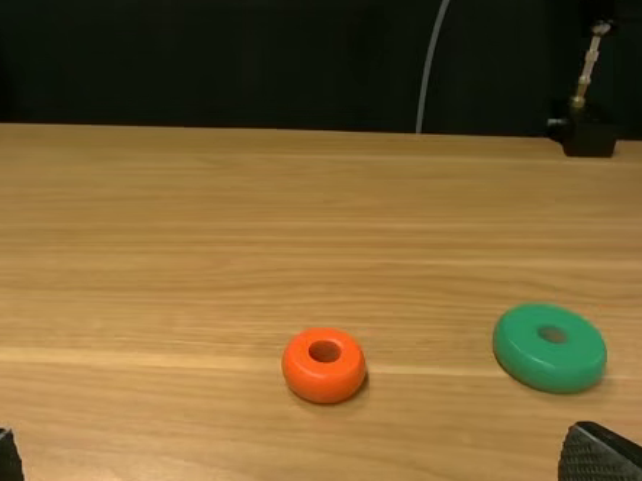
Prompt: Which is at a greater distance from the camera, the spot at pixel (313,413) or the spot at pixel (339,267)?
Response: The spot at pixel (339,267).

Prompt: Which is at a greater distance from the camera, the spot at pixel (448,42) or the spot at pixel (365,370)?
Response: The spot at pixel (448,42).

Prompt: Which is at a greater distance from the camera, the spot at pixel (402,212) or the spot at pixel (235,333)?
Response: The spot at pixel (402,212).

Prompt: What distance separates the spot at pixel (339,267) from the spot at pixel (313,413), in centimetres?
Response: Around 13.2 centimeters.

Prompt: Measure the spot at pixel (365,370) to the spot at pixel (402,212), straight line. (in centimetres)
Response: Around 20.0 centimeters.

